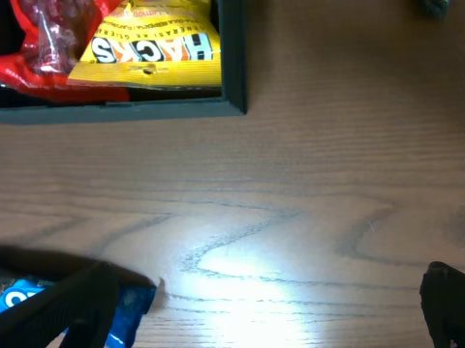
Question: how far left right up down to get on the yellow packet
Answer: It needs 3.2 inches left and 2.3 inches up.

